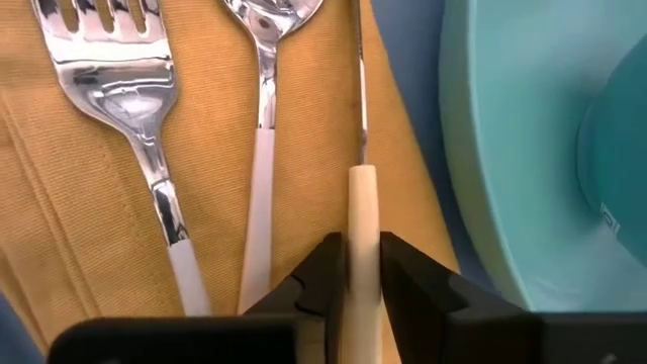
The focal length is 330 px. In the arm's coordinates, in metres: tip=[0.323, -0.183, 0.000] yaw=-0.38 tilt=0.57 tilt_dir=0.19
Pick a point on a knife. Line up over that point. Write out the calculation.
Knife: pixel (361, 152)
Spot straight below the gripper: (356, 242)
Gap right in the picture ~ -0.001 m
Gap up in the picture ~ 0.030 m
Picture right, in the arm's axes = (cos(yaw), sin(yaw)) = (cos(-0.38), sin(-0.38)) = (0.929, -0.371)
Picture up, in the arm's axes = (-sin(yaw), cos(yaw)) = (0.371, 0.929)
Move = gap right * picture right + gap up * picture up = -0.001 * (0.929, -0.371) + 0.030 * (0.371, 0.929) = (0.010, 0.028) m
Target = tip + move = (0.323, -0.183) + (0.010, 0.028) = (0.333, -0.155) m
Length of the move = sqrt(0.010**2 + 0.028**2) = 0.030 m
Lined up before moving (within 0.02 m)? 0.030 >= 0.02, so no
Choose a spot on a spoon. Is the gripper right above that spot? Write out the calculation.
Spoon: pixel (265, 121)
Spot straight below the gripper: (356, 242)
Gap right in the picture ~ -0.030 m
Gap up in the picture ~ 0.038 m
Picture right, in the arm's axes = (cos(yaw), sin(yaw)) = (cos(-0.38), sin(-0.38)) = (0.929, -0.371)
Picture up, in the arm's axes = (-sin(yaw), cos(yaw)) = (0.371, 0.929)
Move = gap right * picture right + gap up * picture up = -0.030 * (0.929, -0.371) + 0.038 * (0.371, 0.929) = (-0.014, 0.046) m
Target = tip + move = (0.323, -0.183) + (-0.014, 0.046) = (0.309, -0.137) m
Length of the move = sqrt((-0.014)**2 + 0.046**2) = 0.048 m
Lined up (within 0.02 m)? 0.048 >= 0.02, so no
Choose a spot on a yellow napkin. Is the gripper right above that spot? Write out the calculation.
Yellow napkin: pixel (81, 232)
Spot straight below the gripper: (356, 242)
Gap right in the picture ~ -0.075 m
Gap up in the picture ~ 0.010 m
Picture right, in the arm's axes = (cos(yaw), sin(yaw)) = (cos(-0.38), sin(-0.38)) = (0.929, -0.371)
Picture up, in the arm's axes = (-sin(yaw), cos(yaw)) = (0.371, 0.929)
Move = gap right * picture right + gap up * picture up = -0.075 * (0.929, -0.371) + 0.010 * (0.371, 0.929) = (-0.066, 0.037) m
Target = tip + move = (0.323, -0.183) + (-0.066, 0.037) = (0.257, -0.146) m
Length of the move = sqrt((-0.066)**2 + 0.037**2) = 0.076 m
Lined up (within 0.02 m)? 0.076 >= 0.02, so no
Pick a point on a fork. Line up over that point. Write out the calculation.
Fork: pixel (121, 71)
Spot straight below the gripper: (356, 242)
Gap right in the picture ~ -0.066 m
Gap up in the picture ~ 0.048 m
Picture right, in the arm's axes = (cos(yaw), sin(yaw)) = (cos(-0.38), sin(-0.38)) = (0.929, -0.371)
Picture up, in the arm's axes = (-sin(yaw), cos(yaw)) = (0.371, 0.929)
Move = gap right * picture right + gap up * picture up = -0.066 * (0.929, -0.371) + 0.048 * (0.371, 0.929) = (-0.044, 0.069) m
Target = tip + move = (0.323, -0.183) + (-0.044, 0.069) = (0.279, -0.114) m
Length of the move = sqrt((-0.044)**2 + 0.069**2) = 0.082 m
Lined up before moving (within 0.02 m)? 0.082 >= 0.02, so no
